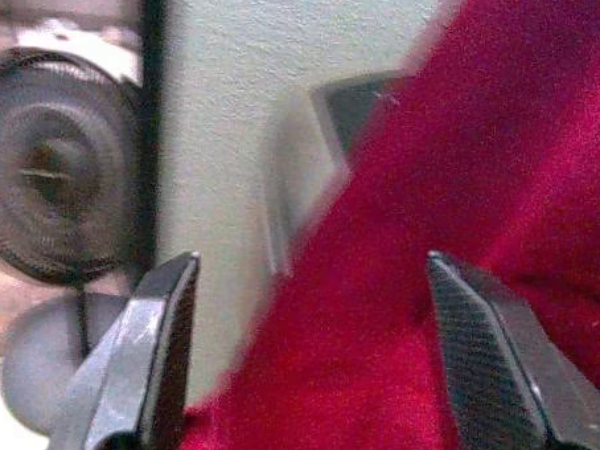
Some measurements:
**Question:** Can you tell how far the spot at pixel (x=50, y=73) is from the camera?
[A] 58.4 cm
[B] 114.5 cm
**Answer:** [A]

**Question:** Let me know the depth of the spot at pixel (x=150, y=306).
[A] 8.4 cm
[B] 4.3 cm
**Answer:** [A]

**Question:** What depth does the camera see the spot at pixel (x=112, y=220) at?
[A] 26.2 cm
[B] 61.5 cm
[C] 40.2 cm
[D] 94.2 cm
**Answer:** [B]

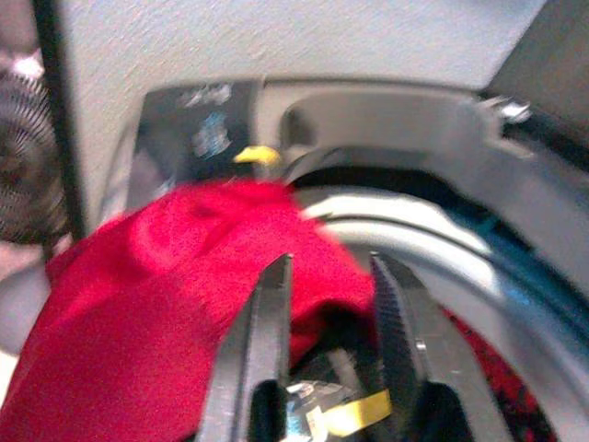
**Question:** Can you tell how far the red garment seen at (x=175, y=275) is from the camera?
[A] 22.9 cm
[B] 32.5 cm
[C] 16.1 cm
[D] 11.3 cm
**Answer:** [D]

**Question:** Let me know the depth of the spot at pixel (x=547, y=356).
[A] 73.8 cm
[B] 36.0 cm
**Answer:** [B]

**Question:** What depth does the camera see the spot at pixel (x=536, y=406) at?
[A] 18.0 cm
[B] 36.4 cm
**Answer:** [B]

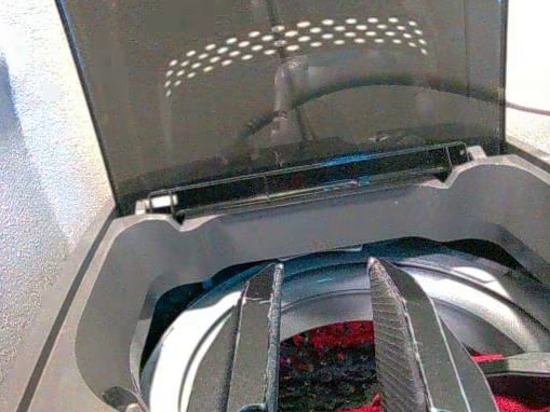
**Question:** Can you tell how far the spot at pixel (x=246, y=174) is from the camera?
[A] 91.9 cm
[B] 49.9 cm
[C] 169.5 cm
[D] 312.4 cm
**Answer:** [B]

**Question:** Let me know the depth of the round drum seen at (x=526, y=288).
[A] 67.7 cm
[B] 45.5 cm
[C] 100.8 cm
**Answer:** [B]

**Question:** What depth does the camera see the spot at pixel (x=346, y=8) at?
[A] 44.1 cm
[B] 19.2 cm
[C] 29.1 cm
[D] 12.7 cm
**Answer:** [A]

